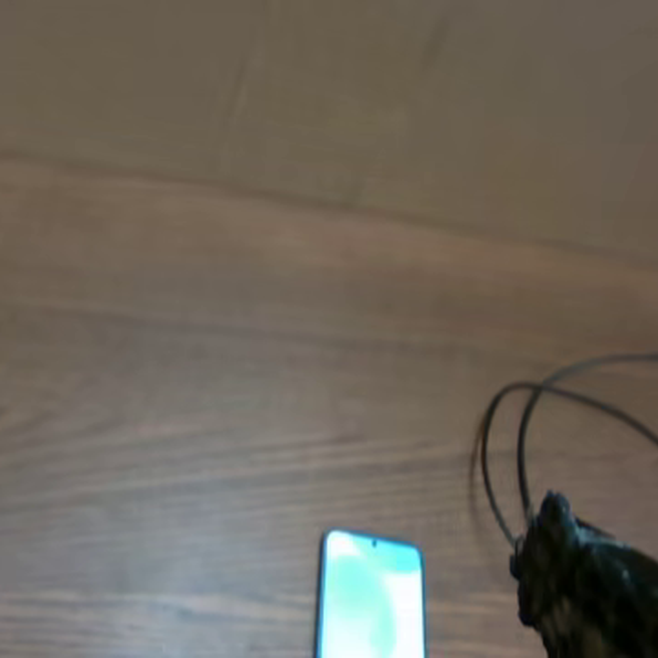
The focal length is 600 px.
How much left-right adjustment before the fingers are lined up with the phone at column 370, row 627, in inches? I'd say 3.1 in to the right.
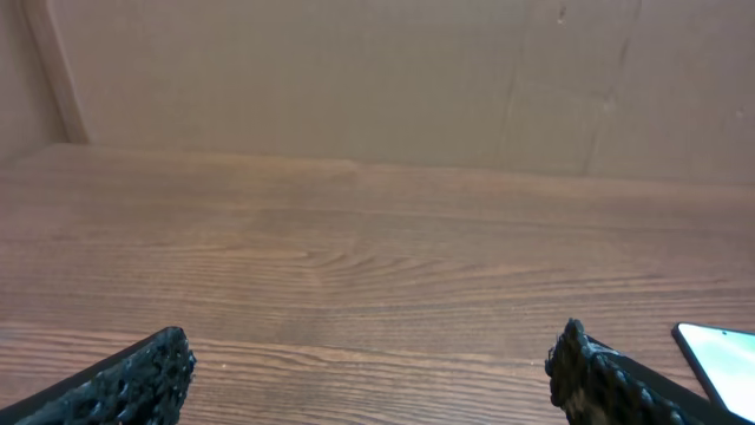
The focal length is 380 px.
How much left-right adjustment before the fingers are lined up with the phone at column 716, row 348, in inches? I'd say 10.7 in to the right.
